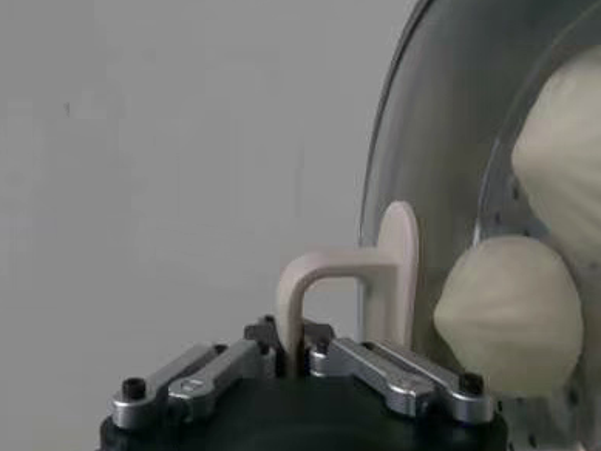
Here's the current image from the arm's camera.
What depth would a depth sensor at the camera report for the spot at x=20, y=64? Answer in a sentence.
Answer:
That's 43.4 cm.
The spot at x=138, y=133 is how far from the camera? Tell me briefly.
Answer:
Roughly 46.3 cm.
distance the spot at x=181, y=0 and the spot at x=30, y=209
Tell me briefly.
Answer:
Around 24.0 cm, point to point.
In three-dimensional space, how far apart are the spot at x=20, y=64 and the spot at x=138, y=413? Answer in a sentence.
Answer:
I get 40.6 cm.
